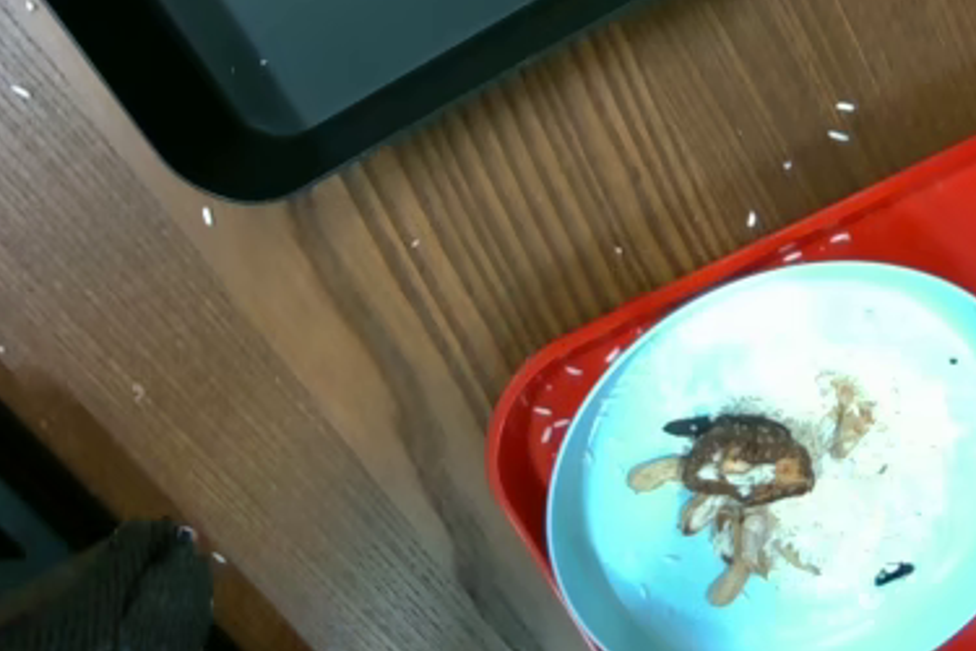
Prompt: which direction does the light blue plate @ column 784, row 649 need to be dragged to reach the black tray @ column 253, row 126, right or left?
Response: Left.

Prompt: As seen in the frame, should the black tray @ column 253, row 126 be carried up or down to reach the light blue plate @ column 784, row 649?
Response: Down.

